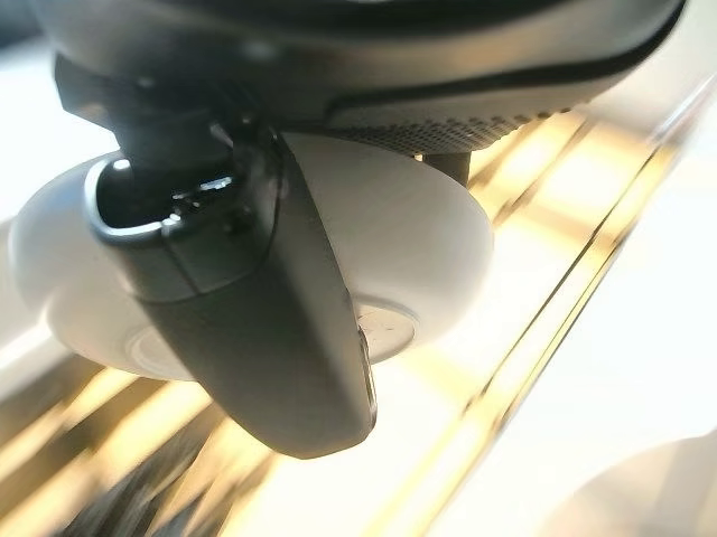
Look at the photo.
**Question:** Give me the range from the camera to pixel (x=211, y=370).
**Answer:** Estimated at 77 millimeters.

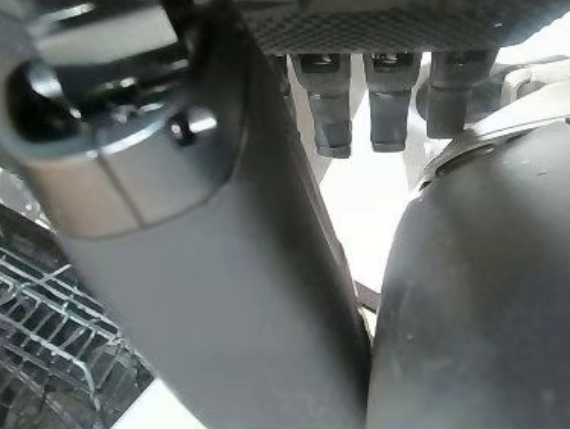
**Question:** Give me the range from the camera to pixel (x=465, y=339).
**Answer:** Estimated at 64 millimeters.

